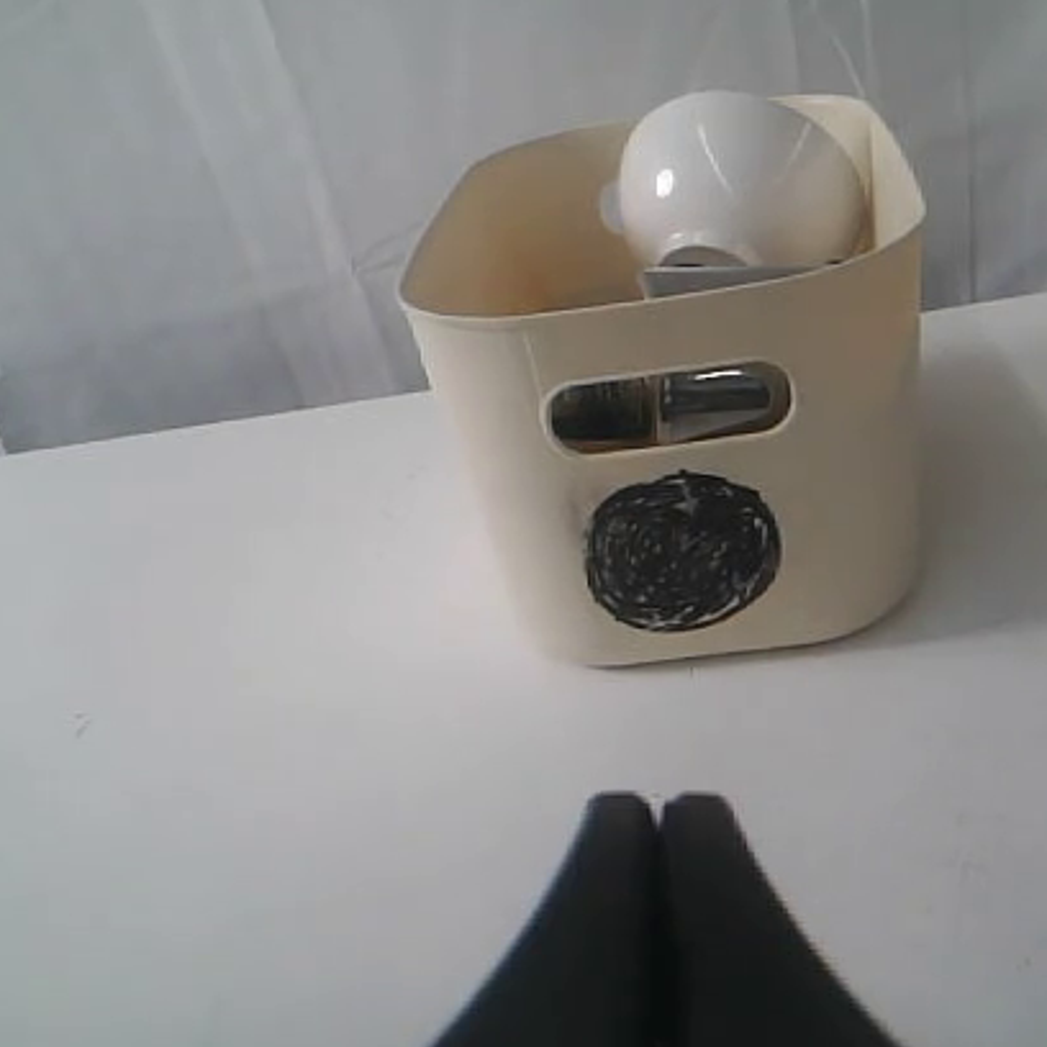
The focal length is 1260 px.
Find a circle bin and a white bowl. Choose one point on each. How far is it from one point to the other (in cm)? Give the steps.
Circle bin: at (766, 535), depth: about 41.9 cm
White bowl: at (732, 180), depth: about 50.7 cm
Offset in the image plane: about 14.3 cm
Depth offset = 50.7 - 41.9 = 8.8 cm
Distance = sqrt(offset in the image plane^2 + depth offset^2) = sqrt(14.3^2 + 8.8^2) = 16.8 cm
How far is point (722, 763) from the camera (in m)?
0.41
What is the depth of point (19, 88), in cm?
72.2
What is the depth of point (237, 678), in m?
0.50
